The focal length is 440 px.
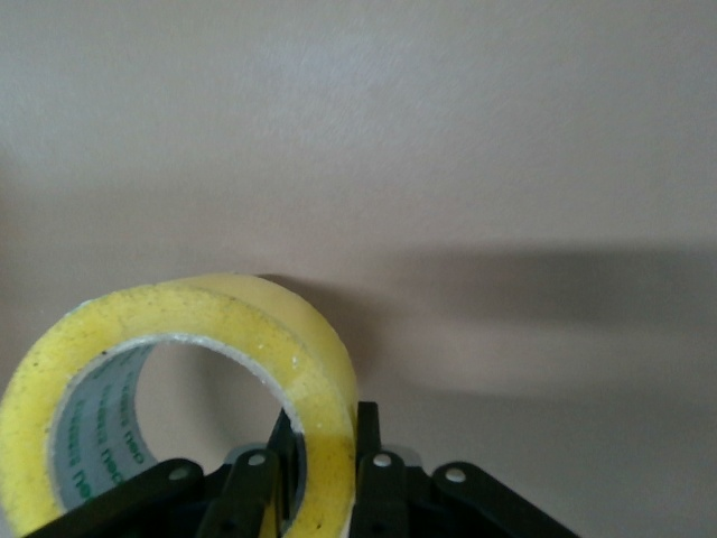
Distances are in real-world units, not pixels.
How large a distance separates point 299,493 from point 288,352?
44 mm

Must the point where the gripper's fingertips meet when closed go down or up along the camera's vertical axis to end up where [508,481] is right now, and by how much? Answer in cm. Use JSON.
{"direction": "down", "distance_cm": 3.3}

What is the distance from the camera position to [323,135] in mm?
180

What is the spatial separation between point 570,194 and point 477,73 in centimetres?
5.8

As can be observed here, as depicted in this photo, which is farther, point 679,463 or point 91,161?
point 91,161

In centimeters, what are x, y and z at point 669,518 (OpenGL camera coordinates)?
(12.6, -10.1, -17.5)

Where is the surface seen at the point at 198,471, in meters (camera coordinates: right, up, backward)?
(-0.042, -0.052, -0.112)

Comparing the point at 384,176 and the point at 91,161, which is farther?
the point at 91,161

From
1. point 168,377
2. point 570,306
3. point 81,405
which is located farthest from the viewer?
point 168,377

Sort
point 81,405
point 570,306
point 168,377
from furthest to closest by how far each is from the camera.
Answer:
point 168,377 > point 570,306 > point 81,405

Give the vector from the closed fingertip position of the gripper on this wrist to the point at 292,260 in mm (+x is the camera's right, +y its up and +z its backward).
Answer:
(-20, 64, -30)

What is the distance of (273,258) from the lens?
19.5 centimetres

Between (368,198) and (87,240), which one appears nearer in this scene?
(368,198)

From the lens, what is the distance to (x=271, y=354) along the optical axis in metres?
0.125

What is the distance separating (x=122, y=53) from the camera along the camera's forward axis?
0.193 meters

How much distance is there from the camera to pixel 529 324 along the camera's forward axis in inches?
6.91

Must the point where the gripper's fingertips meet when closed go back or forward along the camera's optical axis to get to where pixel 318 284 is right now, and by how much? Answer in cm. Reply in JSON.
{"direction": "forward", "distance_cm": 2.9}

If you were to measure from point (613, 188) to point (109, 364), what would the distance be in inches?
7.36

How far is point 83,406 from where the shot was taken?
140 millimetres

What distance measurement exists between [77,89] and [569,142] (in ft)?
0.717

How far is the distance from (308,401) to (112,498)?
52 millimetres

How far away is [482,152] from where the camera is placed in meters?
0.167

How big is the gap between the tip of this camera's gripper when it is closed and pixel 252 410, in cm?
5.4

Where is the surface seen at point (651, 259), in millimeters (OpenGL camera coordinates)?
(108, 4, -160)

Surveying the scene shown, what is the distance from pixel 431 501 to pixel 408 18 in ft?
0.539

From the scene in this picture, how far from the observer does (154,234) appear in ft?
0.679

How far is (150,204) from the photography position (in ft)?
0.671
